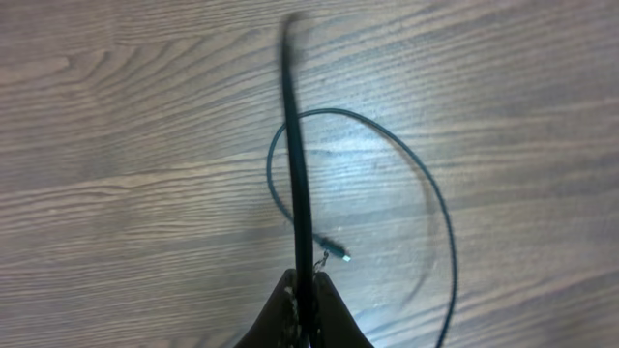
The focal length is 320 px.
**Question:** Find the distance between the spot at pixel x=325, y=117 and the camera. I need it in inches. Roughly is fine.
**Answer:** About 12in

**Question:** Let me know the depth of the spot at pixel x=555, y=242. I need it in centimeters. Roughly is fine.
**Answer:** About 30cm

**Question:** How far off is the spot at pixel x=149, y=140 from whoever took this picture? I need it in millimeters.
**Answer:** About 299mm

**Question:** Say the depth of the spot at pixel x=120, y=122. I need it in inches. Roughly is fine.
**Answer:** About 12in

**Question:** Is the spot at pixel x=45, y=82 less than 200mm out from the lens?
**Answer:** No

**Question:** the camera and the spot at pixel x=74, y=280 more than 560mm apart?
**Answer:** No

